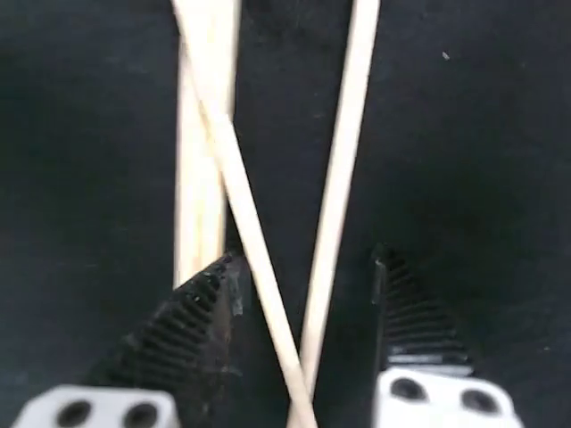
(1) If you measured straight from the spot at (67,199) to the spot at (263,176) with a ruler, what would you get?
A. 0.128 metres
B. 0.086 metres
C. 0.190 metres
D. 0.058 metres
Solution: D.
(2) Can you tell how far the spot at (257,236) is from the camera?
A. 0.081 metres
B. 0.121 metres
Solution: B.
(3) How far would I have to move to get from the spot at (360,102) to the spot at (341,382) in a straight line?
A. 0.145 metres
B. 0.059 metres
C. 0.092 metres
Solution: C.
(4) Camera distance of the spot at (67,199)?
A. 0.079 metres
B. 0.120 metres
Solution: B.
(5) does the camera sit more than 0.3 metres from the spot at (360,102)
A. No
B. Yes
Solution: A.
